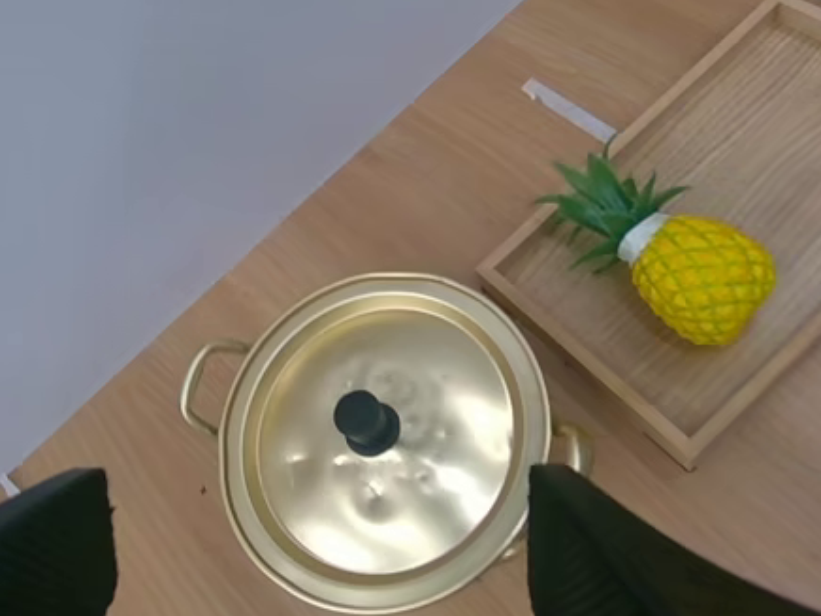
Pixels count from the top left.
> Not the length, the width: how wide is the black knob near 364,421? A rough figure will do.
1 inch
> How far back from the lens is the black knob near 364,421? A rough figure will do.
13 inches
